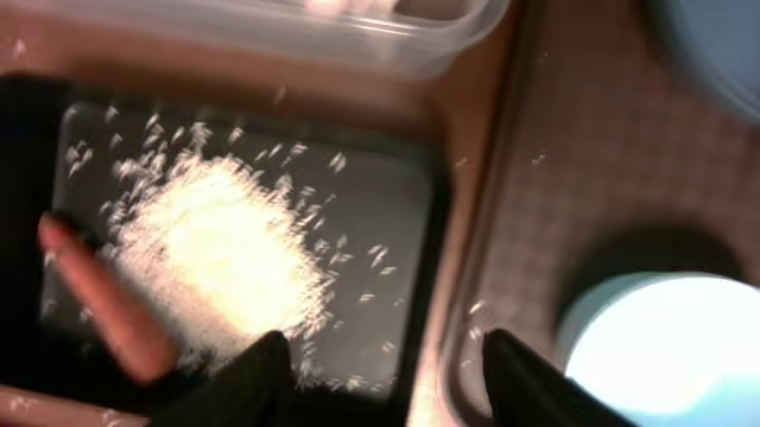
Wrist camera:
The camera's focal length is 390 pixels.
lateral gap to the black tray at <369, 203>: 0.3 inches to the left
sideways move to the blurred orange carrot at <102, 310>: 6.9 inches to the left
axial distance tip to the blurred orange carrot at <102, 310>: 4.6 inches
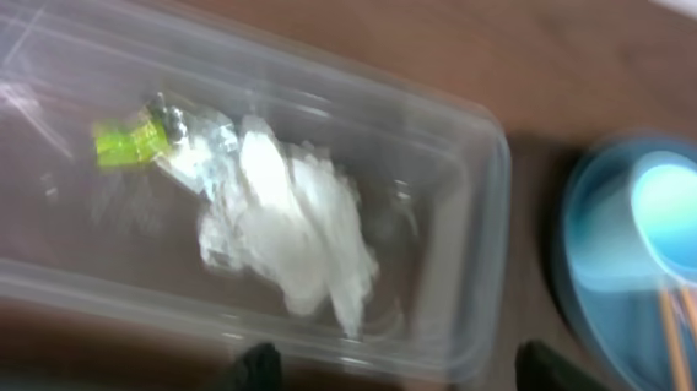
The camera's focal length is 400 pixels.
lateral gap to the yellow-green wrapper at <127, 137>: 5.9 inches to the left
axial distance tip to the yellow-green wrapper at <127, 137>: 5.8 inches
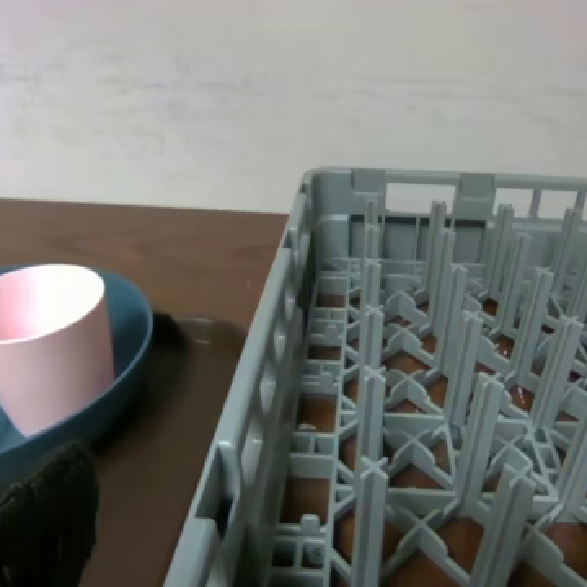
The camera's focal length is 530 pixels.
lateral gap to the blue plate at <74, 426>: 5.7 inches to the left
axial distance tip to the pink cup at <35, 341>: 5.8 inches
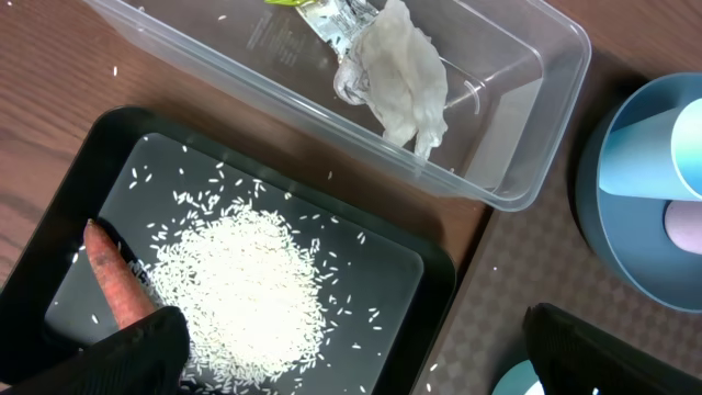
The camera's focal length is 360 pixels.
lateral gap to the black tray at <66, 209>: 7.5 inches to the left
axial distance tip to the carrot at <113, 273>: 4.9 inches
